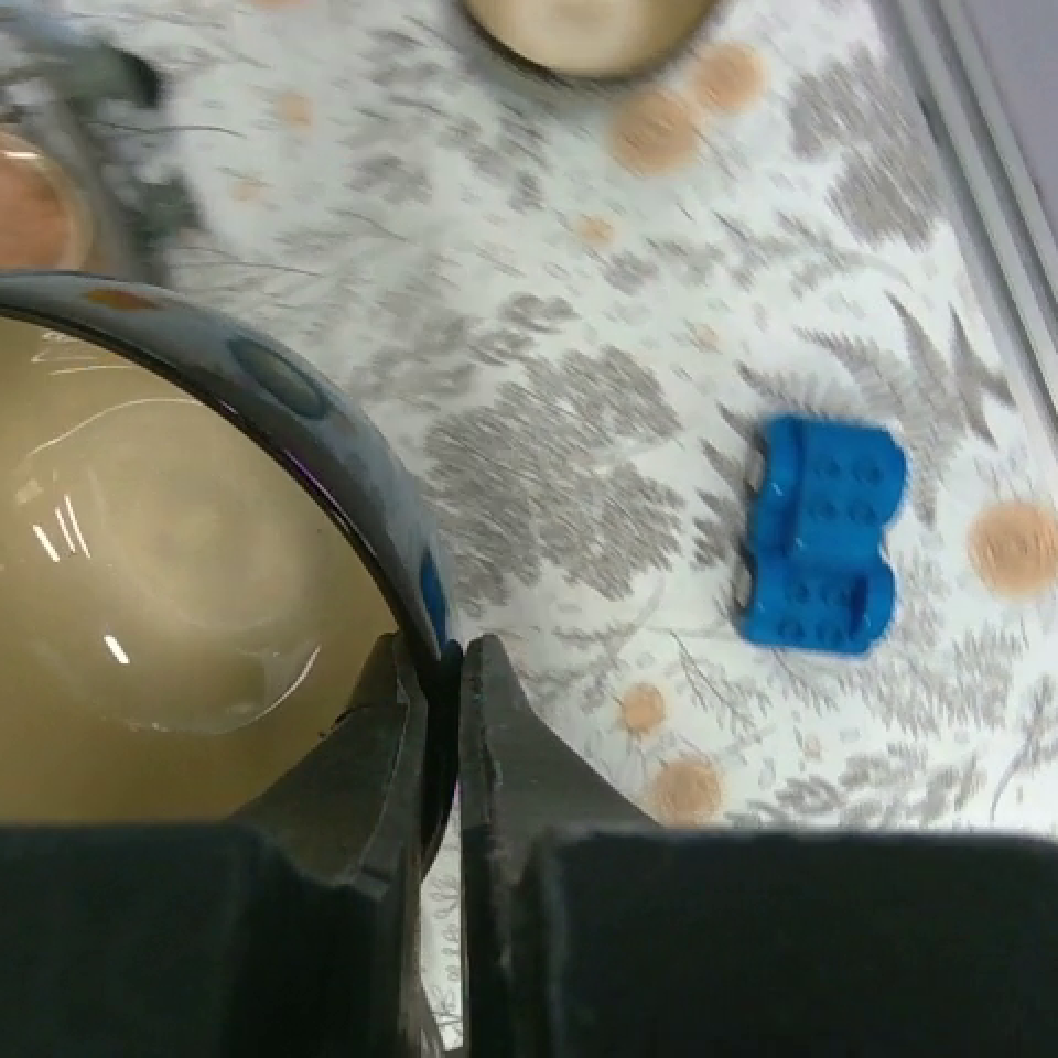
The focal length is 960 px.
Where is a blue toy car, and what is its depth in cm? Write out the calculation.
Position in the image: (827, 468)
Edges: (809, 648), (833, 422)
Apparent size = √((833 - 809)² + (648 - 422)²) = 227 px
Real size ≈ 9.0 cm
Depth = focal length × real size / apparent size = 960 × 9.0 / 227 = 38.1 cm
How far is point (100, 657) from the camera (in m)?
0.192
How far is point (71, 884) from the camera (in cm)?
3.2
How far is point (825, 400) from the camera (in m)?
0.408
